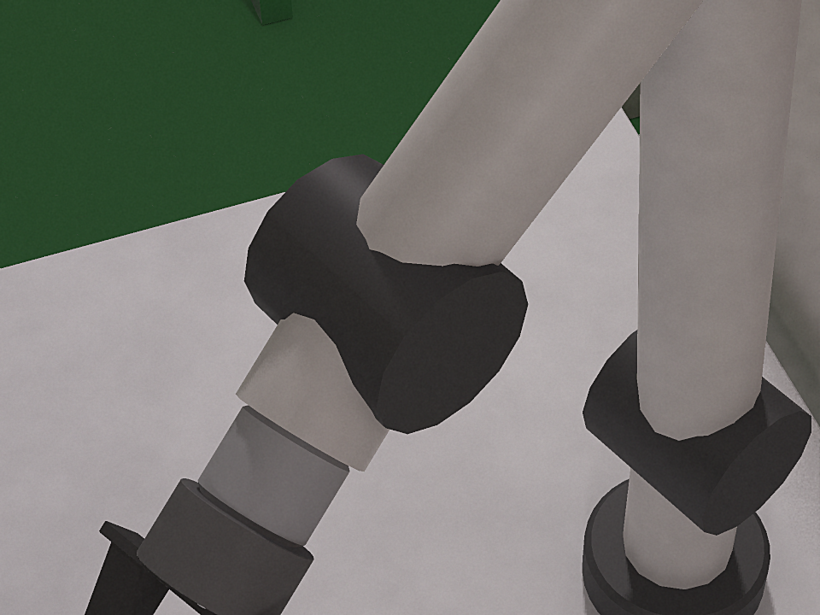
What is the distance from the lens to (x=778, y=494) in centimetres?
114.9

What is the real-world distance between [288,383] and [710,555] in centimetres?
37.5

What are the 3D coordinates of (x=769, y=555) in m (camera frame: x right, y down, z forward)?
(0.210, 0.145, 1.084)

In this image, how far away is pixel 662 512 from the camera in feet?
3.333

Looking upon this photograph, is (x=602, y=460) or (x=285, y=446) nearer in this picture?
(x=285, y=446)

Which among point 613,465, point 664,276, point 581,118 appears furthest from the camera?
point 613,465

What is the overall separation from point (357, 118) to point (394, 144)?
0.245ft

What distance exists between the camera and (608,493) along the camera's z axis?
1.114 metres

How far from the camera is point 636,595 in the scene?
106.5 centimetres

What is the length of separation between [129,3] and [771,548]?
6.099 feet

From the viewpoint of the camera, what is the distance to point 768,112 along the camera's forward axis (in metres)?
0.765

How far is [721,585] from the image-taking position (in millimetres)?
1068

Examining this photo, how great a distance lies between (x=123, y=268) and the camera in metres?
1.284

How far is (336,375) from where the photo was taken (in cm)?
75.9

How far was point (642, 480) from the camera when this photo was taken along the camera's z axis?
1.013 m

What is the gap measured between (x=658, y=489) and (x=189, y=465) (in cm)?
33.1

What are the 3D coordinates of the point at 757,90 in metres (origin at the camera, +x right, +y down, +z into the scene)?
(0.141, -0.088, 0.750)

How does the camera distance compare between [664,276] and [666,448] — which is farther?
[666,448]

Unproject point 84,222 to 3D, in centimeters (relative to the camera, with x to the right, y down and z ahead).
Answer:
(-43.5, -11.4, 247.8)

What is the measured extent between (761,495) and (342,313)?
0.343 m

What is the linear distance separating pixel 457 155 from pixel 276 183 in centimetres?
180.5

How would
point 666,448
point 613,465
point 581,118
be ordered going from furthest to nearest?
point 613,465 → point 666,448 → point 581,118

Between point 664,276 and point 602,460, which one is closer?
point 664,276
